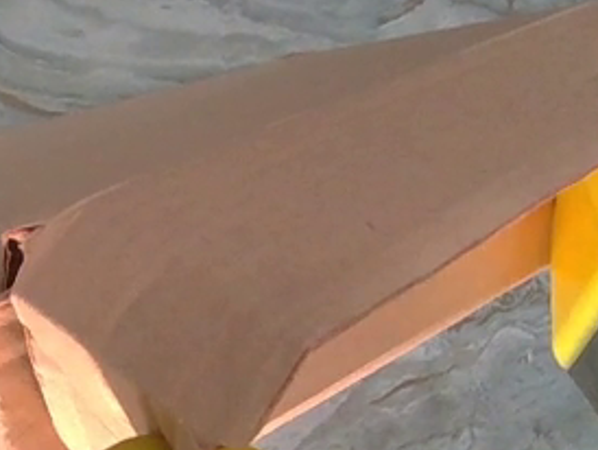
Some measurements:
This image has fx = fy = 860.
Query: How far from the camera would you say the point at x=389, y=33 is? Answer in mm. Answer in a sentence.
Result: Seen from the camera, the point at x=389, y=33 lies at a depth of 286 mm.
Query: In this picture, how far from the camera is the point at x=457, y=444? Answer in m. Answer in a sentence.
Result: From the lens, the point at x=457, y=444 is about 0.335 m away.
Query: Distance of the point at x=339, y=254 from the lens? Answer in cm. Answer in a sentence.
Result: The point at x=339, y=254 is at a depth of 9.3 cm.
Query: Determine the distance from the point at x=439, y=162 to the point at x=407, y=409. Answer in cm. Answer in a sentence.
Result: The segment joining the point at x=439, y=162 and the point at x=407, y=409 has a length of 22.2 cm.
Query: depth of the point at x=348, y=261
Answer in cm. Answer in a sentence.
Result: From the viewpoint of this photo, the point at x=348, y=261 is 9.2 cm away.
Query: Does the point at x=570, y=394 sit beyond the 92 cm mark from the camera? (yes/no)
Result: no
